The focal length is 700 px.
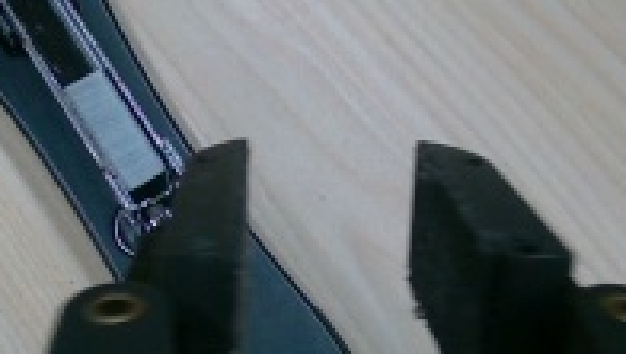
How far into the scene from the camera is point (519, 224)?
82 mm

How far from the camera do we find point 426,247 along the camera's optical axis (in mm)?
96

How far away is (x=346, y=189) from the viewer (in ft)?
0.753

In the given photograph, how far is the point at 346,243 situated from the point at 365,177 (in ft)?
0.078

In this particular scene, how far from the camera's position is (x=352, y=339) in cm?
21.5

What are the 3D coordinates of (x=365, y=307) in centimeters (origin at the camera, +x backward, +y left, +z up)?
(-21.9, -1.6, -4.1)

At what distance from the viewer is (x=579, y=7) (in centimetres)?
26.8

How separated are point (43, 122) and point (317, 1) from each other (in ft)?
0.348

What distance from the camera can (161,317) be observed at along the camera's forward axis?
69 millimetres

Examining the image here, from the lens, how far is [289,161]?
9.02 inches

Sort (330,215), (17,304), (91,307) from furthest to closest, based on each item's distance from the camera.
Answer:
1. (330,215)
2. (17,304)
3. (91,307)

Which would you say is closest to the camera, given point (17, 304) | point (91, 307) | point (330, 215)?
point (91, 307)

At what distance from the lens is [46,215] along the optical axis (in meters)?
0.210

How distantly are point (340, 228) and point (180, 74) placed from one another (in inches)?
2.92

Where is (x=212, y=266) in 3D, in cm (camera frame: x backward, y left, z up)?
(-7.4, 1.1, -1.0)

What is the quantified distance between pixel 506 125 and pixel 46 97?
0.154 meters

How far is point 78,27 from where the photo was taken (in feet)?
0.628

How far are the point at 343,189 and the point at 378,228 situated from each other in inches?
0.66

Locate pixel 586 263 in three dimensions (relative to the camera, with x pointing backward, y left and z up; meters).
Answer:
(-0.236, -0.090, -0.028)

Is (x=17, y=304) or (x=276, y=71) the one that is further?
(x=276, y=71)

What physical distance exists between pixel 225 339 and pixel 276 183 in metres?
0.152

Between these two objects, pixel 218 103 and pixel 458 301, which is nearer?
pixel 458 301
